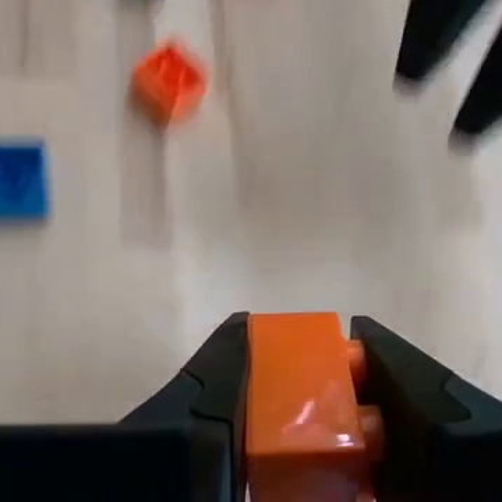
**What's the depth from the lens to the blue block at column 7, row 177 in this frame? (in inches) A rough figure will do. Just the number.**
8

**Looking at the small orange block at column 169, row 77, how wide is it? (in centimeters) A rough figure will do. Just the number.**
4

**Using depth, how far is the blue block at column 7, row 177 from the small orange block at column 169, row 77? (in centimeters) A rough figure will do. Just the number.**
10

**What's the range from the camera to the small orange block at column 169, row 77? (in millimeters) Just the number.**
254

